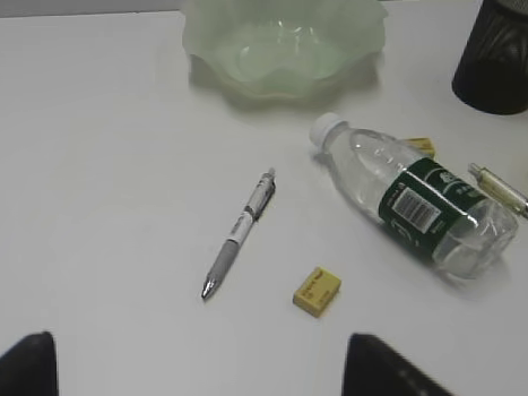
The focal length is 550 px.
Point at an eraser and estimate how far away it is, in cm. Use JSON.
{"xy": [318, 291], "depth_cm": 40.1}
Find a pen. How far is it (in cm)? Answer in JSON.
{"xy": [239, 233], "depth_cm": 44.1}
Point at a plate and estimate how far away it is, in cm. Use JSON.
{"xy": [282, 31], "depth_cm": 64.2}
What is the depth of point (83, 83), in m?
0.598
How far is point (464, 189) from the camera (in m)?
0.399
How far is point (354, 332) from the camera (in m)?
0.391
